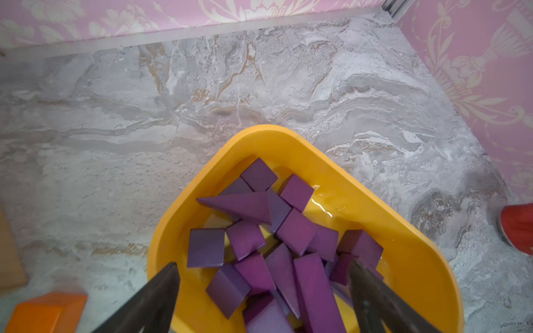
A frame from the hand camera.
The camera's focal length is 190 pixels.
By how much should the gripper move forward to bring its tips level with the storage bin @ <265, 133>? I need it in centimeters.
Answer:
10.6
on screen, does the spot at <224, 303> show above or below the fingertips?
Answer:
Below
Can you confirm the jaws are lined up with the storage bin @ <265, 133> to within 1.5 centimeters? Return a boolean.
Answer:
False
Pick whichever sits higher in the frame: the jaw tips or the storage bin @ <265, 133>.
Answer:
The storage bin @ <265, 133>
